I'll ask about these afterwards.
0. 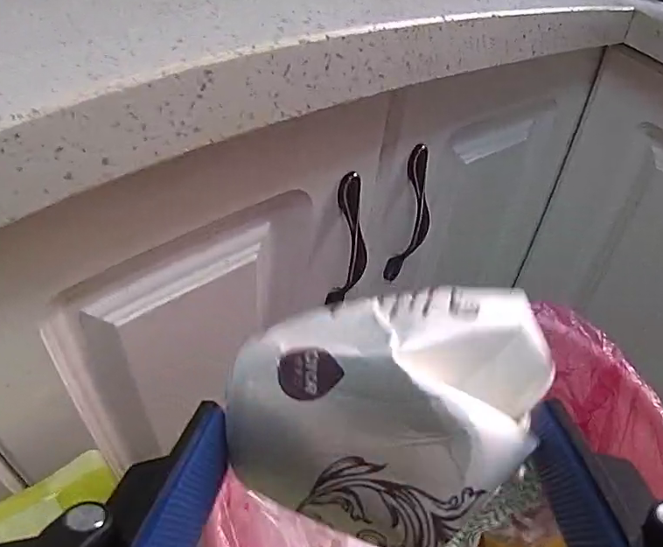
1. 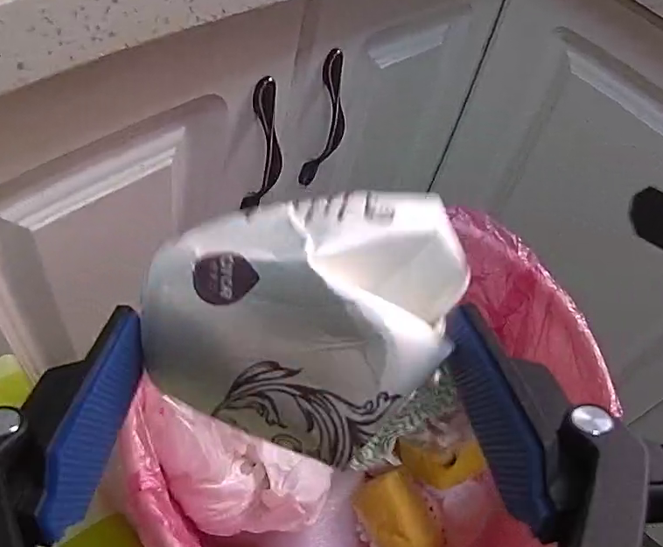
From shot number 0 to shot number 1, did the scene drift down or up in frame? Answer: Up.
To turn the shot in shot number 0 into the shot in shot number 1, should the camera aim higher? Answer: No.
